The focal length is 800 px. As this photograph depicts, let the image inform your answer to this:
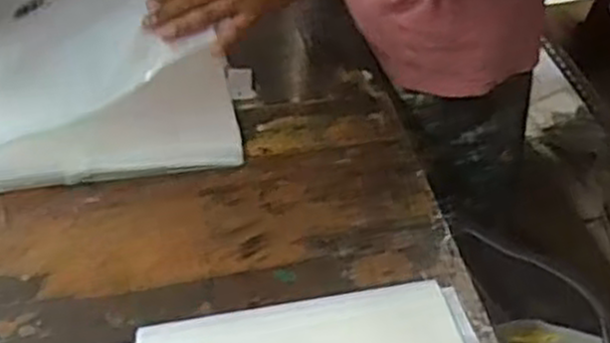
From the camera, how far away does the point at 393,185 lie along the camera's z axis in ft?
3.007

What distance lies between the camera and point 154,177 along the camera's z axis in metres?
0.884

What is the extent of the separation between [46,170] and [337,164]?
0.325 m

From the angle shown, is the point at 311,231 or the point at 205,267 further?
the point at 311,231

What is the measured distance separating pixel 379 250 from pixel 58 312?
0.322 metres

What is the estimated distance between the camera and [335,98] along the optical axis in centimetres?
99.1

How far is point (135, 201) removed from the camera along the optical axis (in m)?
0.853

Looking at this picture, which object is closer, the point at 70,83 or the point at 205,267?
the point at 205,267

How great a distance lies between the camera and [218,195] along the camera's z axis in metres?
0.873

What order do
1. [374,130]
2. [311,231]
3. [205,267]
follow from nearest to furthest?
[205,267] → [311,231] → [374,130]

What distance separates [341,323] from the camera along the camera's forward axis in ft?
2.448

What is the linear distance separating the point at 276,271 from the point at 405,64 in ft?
1.230

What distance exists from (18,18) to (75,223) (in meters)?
0.343

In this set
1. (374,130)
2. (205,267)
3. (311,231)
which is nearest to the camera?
(205,267)

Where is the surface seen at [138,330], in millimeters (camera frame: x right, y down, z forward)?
(-154, 148, 745)

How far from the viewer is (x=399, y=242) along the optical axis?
2.754ft

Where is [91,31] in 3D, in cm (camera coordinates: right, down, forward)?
(-26.0, -17.1, 98.3)

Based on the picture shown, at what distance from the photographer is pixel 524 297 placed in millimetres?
1138

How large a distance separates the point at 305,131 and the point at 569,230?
93.0 centimetres

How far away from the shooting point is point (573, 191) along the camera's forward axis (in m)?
1.834

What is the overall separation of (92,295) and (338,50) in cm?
50.4

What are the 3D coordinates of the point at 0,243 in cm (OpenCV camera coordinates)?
(-30.7, 7.2, 81.4)
